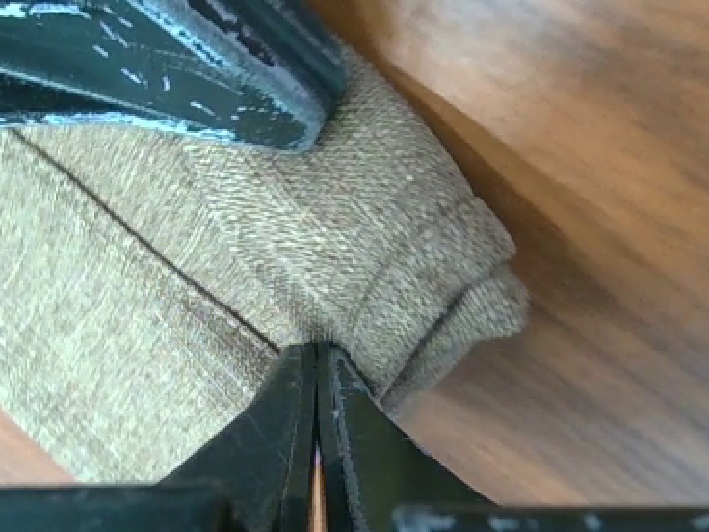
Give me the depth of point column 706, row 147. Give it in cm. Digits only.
10.1
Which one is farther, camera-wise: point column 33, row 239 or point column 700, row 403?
point column 33, row 239
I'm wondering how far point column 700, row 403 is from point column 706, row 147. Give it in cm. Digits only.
4.5
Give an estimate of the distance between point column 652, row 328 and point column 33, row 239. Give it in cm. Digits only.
13.6
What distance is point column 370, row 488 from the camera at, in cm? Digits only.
8.1
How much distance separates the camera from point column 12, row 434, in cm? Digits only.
28.5
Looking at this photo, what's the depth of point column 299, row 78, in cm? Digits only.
10.2
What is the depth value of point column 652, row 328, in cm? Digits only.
12.0
